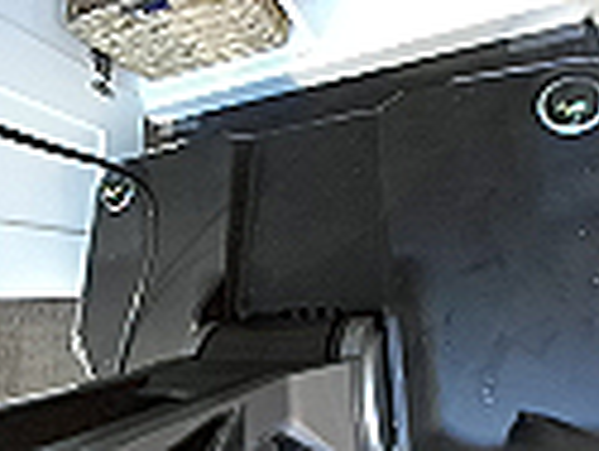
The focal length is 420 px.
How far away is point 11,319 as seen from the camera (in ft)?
3.283

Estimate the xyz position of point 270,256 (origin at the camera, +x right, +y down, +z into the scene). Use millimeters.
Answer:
(-33, 37, 493)

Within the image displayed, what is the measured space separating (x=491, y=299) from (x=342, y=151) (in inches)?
9.50

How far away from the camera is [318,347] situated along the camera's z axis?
0.332m

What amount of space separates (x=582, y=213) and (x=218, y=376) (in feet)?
1.072

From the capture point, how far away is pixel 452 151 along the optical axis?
41.5 cm

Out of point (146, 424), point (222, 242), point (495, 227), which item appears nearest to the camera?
point (146, 424)

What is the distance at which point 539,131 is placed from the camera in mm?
385

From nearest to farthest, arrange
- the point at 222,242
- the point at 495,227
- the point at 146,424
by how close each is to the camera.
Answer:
the point at 146,424
the point at 495,227
the point at 222,242

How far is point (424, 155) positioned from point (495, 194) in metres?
0.080

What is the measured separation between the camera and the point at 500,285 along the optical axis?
366mm

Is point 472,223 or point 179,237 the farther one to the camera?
point 179,237

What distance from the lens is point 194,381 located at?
0.256 m

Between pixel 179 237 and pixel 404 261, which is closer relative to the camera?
pixel 404 261

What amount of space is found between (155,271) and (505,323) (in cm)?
39.3

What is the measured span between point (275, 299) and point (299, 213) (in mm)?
106

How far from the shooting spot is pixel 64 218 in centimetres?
66.1

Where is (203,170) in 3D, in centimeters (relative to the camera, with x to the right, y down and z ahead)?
(-12.1, -7.0, 53.4)

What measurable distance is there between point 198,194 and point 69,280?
11.58 inches

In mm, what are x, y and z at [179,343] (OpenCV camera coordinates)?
(-137, 134, 479)

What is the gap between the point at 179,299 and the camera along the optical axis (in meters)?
0.495

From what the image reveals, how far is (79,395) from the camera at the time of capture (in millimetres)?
234

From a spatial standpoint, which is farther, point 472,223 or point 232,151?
point 232,151
